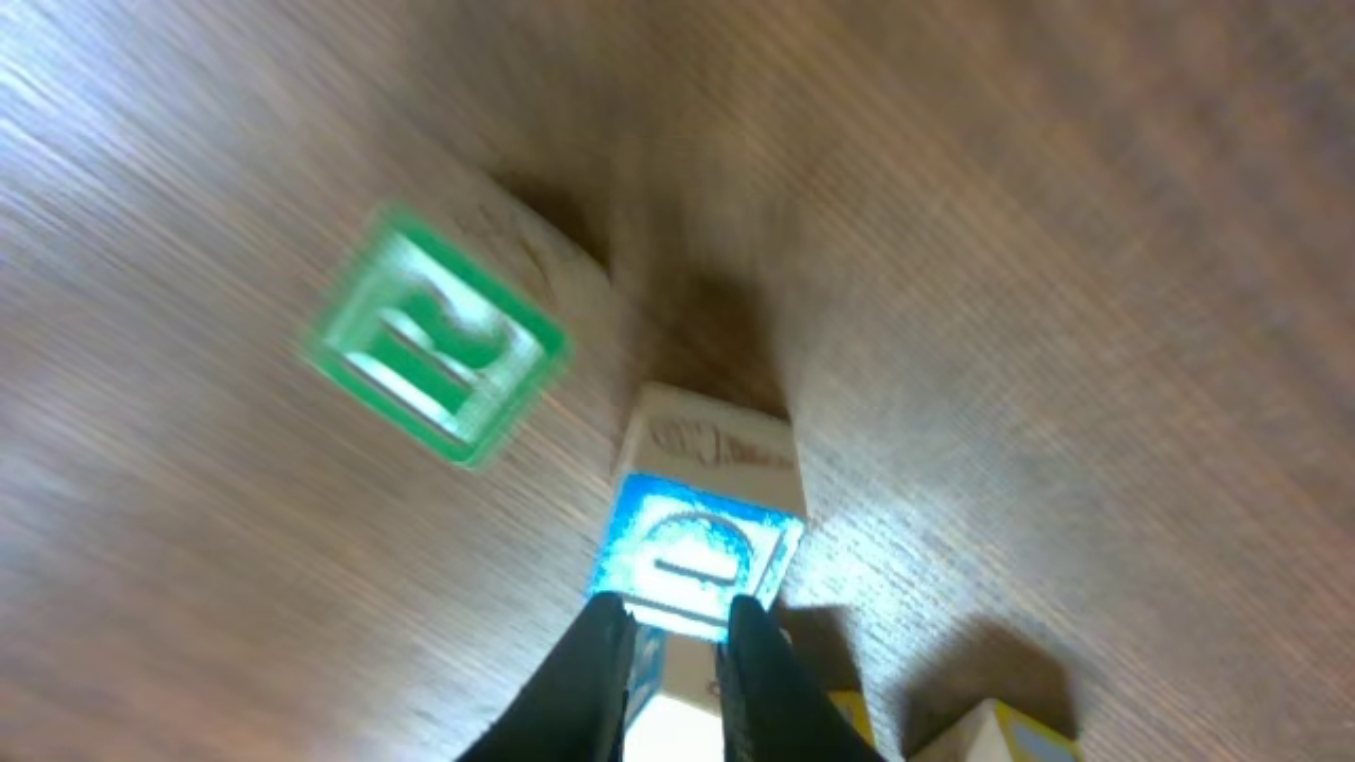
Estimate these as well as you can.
- Which of the blue-faced block @ (699,547) or the green-faced block @ (439,348) would come nearer the other if slid leftward in the camera's view?
- the blue-faced block
- If the photo were mistakenly rotated 180 degrees and then flipped left-to-right, which side of centre would the green-faced block @ (439,348) be on, left or right?
- left
